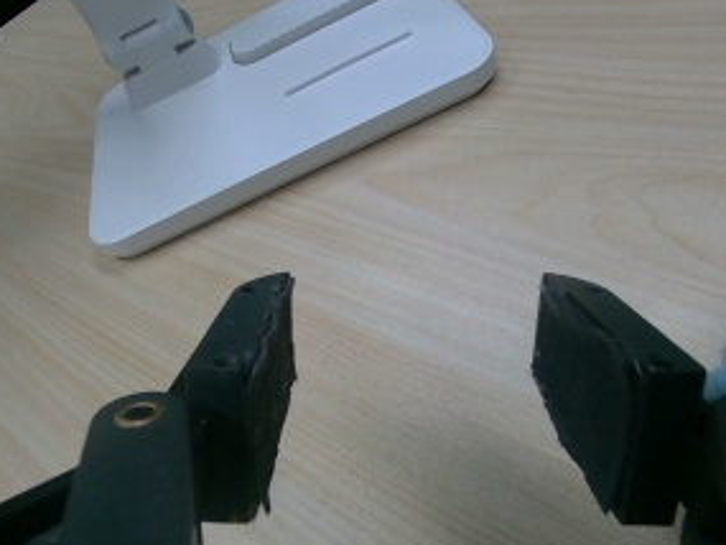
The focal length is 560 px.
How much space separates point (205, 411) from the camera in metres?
0.07

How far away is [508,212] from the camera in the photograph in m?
0.17

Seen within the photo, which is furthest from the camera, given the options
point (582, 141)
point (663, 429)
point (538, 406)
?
point (582, 141)

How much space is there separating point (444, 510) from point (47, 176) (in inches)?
10.46

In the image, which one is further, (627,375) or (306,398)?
(306,398)

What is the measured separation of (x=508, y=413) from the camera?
12.9 centimetres

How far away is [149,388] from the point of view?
0.561ft

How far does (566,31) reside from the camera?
0.21 metres

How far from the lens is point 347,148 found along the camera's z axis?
0.680 feet

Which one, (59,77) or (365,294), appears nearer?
(365,294)

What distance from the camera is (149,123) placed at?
0.25m

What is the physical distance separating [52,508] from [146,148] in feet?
0.67

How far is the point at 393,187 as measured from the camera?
191mm

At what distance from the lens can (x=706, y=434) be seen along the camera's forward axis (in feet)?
0.20

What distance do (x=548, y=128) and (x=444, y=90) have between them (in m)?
0.04

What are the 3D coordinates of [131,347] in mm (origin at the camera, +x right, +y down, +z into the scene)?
(-78, 25, 185)

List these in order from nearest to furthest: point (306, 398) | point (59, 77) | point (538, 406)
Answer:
point (538, 406) → point (306, 398) → point (59, 77)

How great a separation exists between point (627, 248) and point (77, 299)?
0.630 ft

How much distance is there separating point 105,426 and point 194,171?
0.17 metres

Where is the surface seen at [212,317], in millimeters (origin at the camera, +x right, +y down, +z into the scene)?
(-49, 15, 182)

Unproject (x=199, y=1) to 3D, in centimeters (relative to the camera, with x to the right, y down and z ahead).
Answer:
(-11.1, -18.5, 37.8)

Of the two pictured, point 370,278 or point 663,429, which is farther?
point 370,278
